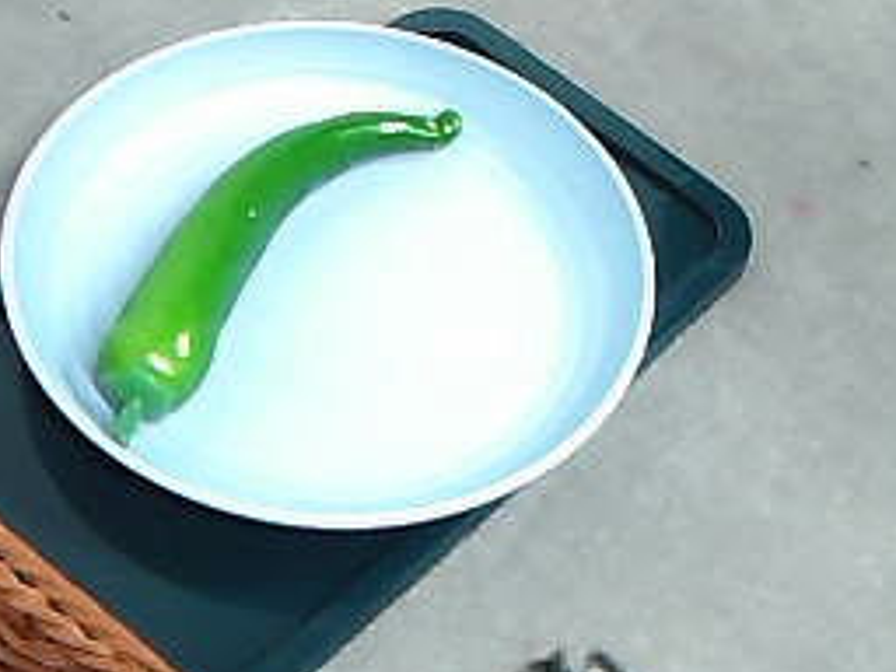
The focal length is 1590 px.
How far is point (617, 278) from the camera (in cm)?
52.5
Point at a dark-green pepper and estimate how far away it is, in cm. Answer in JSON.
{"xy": [152, 358], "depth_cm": 45.6}
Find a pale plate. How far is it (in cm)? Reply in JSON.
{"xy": [442, 323], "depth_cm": 51.5}
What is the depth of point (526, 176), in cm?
55.5
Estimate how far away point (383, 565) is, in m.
0.460
